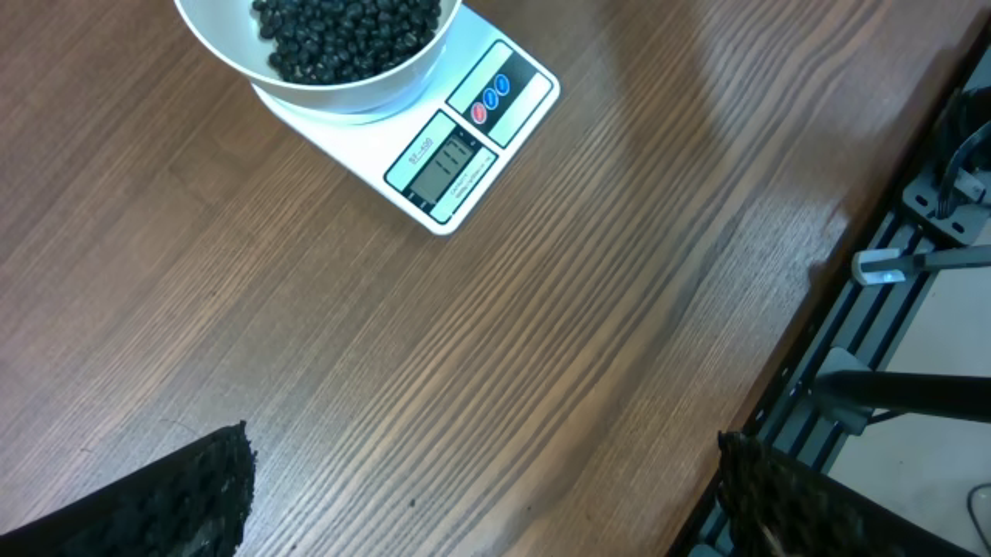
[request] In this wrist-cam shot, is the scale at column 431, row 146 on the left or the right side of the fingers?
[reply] Left
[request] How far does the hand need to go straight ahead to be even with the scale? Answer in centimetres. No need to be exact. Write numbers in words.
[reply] Twenty-nine centimetres
